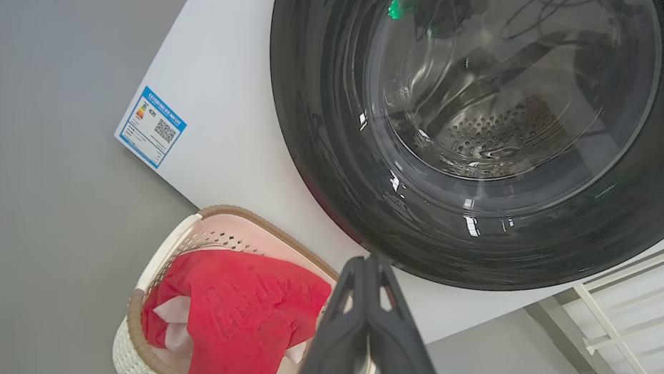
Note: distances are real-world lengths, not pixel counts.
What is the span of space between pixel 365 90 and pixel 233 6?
158mm

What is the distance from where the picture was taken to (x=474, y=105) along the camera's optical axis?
0.381 m

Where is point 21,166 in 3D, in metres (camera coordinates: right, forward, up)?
(-0.361, 0.441, 0.023)

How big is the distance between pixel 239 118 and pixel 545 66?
1.142 feet

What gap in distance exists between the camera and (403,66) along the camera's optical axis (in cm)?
37.8

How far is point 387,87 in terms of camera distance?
0.392 metres

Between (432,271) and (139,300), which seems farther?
(432,271)

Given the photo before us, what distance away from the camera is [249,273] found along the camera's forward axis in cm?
42.9

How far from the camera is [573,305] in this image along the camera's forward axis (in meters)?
1.432

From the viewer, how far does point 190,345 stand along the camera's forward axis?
39.7 centimetres

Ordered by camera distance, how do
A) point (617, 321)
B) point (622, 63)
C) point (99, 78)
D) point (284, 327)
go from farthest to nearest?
1. point (617, 321)
2. point (99, 78)
3. point (284, 327)
4. point (622, 63)

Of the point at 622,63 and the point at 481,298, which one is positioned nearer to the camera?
the point at 622,63

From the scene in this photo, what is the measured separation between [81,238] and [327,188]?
0.295 meters

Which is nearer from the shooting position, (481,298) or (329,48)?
(329,48)

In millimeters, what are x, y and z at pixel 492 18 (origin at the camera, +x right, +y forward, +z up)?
(158, 332, 167)

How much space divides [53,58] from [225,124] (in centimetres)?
29.9

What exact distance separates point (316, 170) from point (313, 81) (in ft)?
0.326

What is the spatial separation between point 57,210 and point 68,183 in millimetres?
41

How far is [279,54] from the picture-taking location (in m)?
0.359

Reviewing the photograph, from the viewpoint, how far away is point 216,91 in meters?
0.434

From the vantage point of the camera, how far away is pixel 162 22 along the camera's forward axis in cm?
69.6

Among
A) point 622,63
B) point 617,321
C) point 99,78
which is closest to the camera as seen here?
point 622,63

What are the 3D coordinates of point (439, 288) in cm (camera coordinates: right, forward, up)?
(15.8, 49.3, -15.1)
